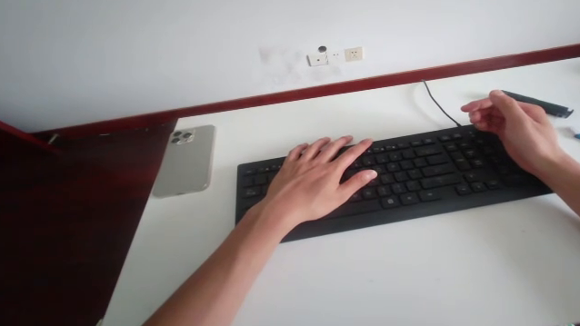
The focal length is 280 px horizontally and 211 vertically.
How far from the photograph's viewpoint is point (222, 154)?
0.48 meters

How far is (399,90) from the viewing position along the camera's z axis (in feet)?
1.53

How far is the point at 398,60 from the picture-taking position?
3.874 ft

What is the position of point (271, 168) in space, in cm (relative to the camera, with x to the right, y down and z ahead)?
(-2.4, 0.8, 42.7)

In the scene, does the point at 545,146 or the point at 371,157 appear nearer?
the point at 545,146

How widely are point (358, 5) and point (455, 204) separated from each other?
4.016 feet

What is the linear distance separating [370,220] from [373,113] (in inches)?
8.94

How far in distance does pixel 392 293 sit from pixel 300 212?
14.7cm

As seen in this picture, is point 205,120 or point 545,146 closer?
point 545,146

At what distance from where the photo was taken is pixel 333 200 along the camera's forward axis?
347 millimetres

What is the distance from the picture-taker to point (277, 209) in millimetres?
335

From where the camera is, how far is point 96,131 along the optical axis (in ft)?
6.31

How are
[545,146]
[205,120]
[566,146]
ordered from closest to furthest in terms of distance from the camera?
[545,146]
[566,146]
[205,120]

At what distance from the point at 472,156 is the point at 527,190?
0.08 m

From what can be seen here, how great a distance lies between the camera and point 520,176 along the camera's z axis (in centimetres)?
32.6

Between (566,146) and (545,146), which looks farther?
(566,146)

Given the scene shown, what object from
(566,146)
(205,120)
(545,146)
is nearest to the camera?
(545,146)

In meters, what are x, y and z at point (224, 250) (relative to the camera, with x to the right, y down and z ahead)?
(-0.062, 0.112, 0.331)

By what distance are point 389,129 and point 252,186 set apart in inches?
9.27

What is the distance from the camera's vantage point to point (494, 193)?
1.070 ft

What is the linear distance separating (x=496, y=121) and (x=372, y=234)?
25.7cm

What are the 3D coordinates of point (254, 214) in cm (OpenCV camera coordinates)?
(-3.6, 7.1, 34.2)

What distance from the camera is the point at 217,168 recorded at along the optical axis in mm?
469
